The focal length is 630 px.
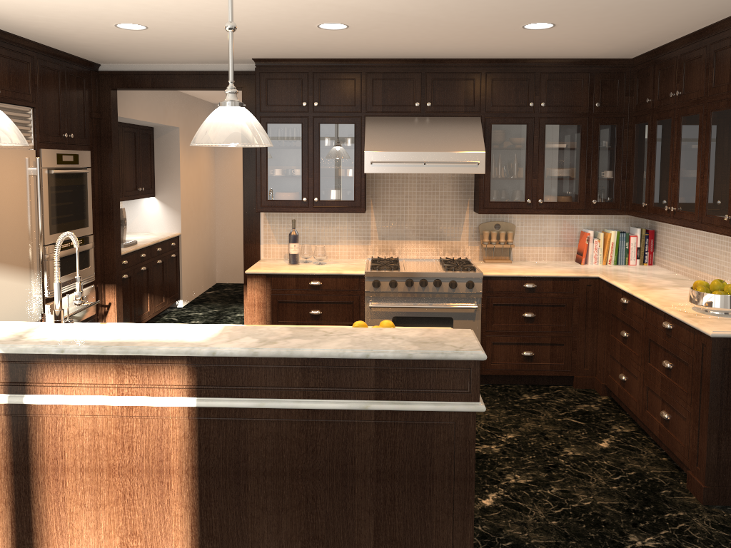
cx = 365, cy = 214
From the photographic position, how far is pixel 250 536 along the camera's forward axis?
229 cm

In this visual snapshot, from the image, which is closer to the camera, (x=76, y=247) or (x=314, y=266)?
(x=76, y=247)

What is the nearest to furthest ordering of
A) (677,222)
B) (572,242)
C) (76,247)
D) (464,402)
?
(464,402)
(76,247)
(677,222)
(572,242)

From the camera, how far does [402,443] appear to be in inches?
88.3

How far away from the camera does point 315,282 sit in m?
4.92

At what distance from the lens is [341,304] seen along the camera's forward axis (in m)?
4.96

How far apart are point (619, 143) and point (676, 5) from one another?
1.86 m

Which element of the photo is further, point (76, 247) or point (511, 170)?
point (511, 170)

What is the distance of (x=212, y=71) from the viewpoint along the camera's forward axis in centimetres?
543

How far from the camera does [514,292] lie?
4.90m

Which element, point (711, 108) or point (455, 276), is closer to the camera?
point (711, 108)

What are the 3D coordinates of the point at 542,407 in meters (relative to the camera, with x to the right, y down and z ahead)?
(1.27, 1.39, 4.53)

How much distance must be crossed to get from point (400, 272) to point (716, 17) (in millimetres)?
2652

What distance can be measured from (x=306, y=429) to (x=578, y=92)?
384 centimetres

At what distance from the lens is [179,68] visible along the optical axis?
545 cm

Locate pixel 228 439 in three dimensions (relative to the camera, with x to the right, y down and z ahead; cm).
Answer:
(-49, 81, 226)

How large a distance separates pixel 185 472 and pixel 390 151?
3.06 m

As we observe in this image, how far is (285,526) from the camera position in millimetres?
2282

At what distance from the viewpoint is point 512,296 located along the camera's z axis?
491 cm

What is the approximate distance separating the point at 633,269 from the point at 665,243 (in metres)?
0.34

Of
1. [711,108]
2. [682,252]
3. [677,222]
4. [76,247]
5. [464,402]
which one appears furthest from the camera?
[682,252]

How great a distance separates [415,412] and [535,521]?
1.35m

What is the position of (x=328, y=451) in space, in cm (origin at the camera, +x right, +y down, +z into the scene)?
(-13, 85, 225)
